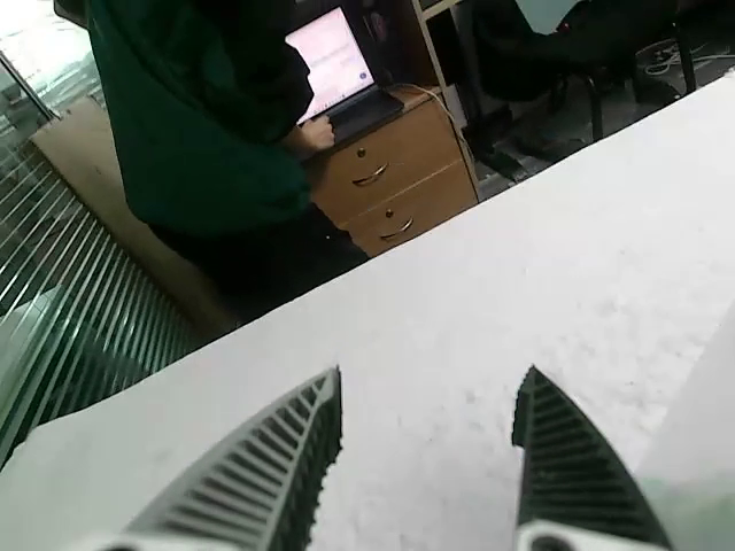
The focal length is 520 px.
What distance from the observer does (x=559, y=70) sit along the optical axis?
1573 millimetres

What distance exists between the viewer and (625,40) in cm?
148.8

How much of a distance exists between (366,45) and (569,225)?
0.852 m

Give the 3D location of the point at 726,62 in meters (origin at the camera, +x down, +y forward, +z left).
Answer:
(-0.725, 1.735, -1.204)

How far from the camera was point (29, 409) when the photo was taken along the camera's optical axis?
0.673m

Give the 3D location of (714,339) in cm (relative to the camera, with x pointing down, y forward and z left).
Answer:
(4.2, 36.0, -24.0)

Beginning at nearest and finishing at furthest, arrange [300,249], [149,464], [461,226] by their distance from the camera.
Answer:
[149,464] → [461,226] → [300,249]

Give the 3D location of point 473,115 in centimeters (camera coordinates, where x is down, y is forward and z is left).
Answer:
(-57.3, 182.8, -37.1)

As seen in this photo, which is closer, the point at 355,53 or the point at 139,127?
the point at 139,127

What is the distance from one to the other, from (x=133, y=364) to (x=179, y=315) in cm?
21.4

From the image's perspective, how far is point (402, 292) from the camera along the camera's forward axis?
54.7cm

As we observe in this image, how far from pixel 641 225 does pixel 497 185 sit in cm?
135.9

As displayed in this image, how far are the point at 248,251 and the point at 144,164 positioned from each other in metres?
0.233

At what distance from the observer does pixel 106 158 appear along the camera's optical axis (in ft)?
3.452

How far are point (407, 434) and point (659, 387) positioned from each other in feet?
0.598

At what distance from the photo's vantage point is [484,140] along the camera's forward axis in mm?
1903

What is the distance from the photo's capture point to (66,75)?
1.099 m

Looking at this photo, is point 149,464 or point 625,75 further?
point 625,75

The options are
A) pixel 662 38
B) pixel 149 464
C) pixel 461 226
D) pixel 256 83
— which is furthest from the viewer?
pixel 662 38

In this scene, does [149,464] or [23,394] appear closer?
[149,464]

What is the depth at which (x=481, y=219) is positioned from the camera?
58.4 cm

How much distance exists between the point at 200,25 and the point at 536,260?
1.867ft

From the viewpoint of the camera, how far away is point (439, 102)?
3.835 ft
